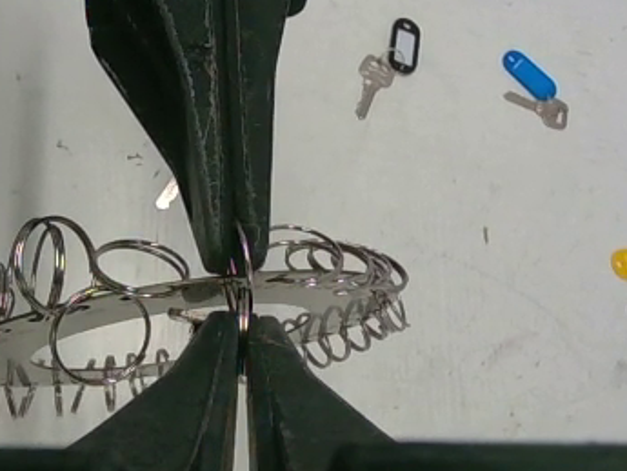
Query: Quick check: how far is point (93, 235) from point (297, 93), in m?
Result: Around 0.168 m
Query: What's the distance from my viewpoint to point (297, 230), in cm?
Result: Around 44.1 cm
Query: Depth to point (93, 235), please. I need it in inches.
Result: Around 15.8 in
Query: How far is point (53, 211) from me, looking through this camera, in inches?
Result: Around 15.6 in
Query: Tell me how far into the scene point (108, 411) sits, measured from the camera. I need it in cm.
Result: Around 37.2 cm
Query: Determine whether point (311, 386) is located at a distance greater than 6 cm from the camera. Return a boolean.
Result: True
